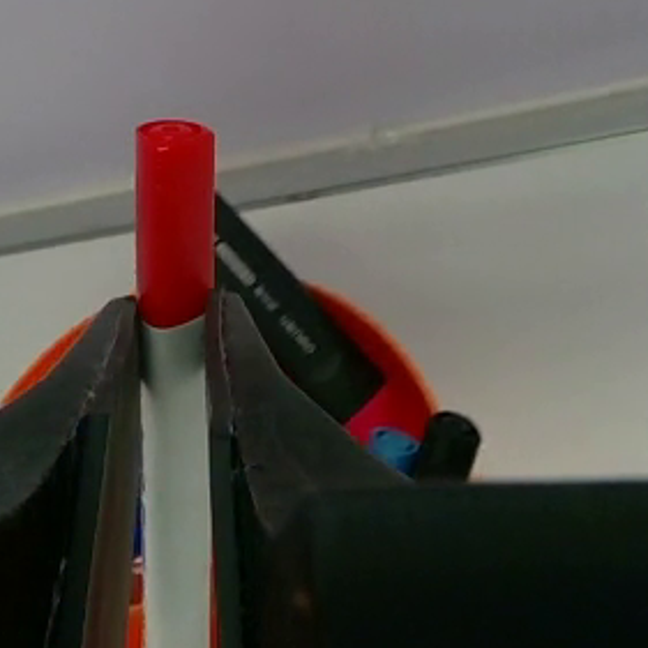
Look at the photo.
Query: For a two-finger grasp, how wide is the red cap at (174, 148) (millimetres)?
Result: 12 millimetres.
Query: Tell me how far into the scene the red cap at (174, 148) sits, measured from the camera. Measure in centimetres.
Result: 13.7 centimetres.
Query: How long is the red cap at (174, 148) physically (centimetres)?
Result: 3.1 centimetres.
